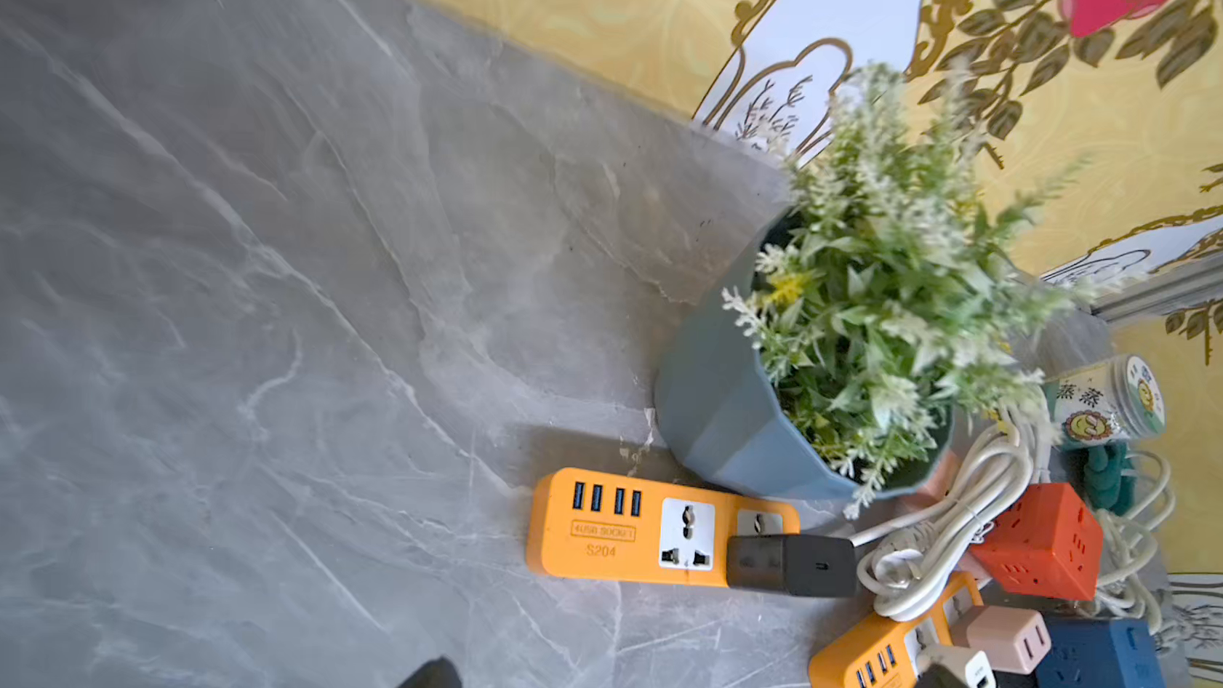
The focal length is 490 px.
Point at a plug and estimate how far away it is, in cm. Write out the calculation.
Position in the image: (806, 565)
Endpoints: (728, 565), (855, 565)
Size in pixels = 855 - 728 = 127 px
Actual size: about 6.5 cm
Distance from the camera = focal length * actual size / size in pixels = 490 * 6.5 / 127 = 25.1 cm
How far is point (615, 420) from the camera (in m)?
0.293
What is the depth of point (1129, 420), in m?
0.483
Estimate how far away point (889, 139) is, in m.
0.177
